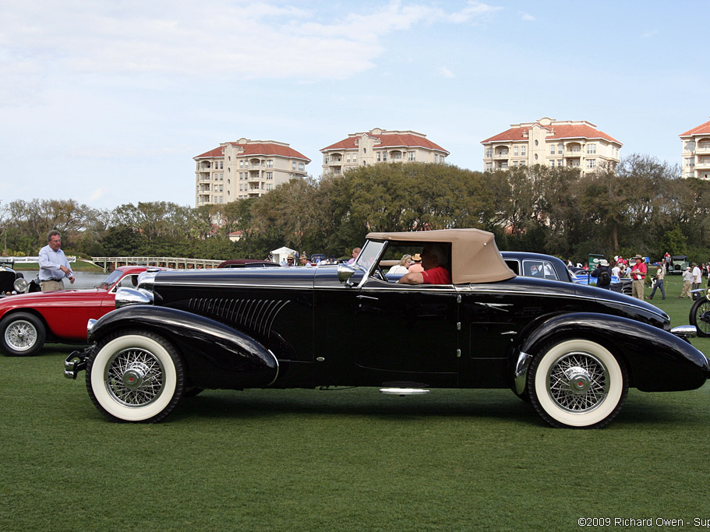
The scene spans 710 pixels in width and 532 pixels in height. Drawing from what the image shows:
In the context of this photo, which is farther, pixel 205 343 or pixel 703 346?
pixel 703 346

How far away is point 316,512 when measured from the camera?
12.4ft

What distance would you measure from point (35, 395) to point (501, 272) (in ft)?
15.5

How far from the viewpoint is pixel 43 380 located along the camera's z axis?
8.00 metres

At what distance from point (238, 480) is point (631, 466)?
258 cm

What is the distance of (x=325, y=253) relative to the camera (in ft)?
259

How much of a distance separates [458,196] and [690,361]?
66.8 meters

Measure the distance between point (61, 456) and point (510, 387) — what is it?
11.4 ft

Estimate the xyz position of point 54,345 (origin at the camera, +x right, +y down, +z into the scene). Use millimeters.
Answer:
(-4927, 1302, 11604)

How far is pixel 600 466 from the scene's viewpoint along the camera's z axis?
15.3 feet

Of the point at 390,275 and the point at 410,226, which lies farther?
the point at 410,226

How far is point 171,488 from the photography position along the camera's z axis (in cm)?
416

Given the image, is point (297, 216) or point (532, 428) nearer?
point (532, 428)

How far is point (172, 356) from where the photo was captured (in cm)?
577

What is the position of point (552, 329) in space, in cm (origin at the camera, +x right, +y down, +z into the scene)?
(160, 51, 566)

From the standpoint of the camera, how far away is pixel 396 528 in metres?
3.56

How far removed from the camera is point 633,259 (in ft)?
99.6

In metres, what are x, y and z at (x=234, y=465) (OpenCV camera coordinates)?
(-0.80, 1.32, 4.65)

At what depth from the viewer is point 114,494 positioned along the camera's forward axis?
4.06 m

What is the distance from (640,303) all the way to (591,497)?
2571 mm

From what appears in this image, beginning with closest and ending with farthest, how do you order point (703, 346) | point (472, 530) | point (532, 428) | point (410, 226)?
point (472, 530) → point (532, 428) → point (703, 346) → point (410, 226)

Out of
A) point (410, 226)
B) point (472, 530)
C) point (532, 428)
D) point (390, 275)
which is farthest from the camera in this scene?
point (410, 226)

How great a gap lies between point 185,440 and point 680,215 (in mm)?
74046
